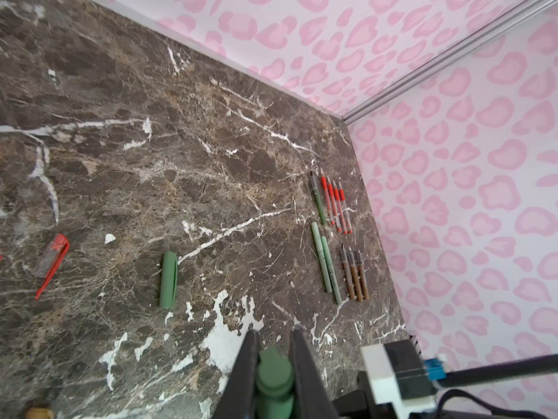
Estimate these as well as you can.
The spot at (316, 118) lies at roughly 26.2 in from the camera.
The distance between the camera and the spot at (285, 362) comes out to 2.9 in.
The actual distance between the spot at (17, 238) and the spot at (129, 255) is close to 3.4 in.
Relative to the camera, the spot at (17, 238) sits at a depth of 7.6 in.
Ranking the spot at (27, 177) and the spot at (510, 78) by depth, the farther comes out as the spot at (510, 78).
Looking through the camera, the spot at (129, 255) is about 9.8 in away.
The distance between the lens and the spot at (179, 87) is 13.9 in.
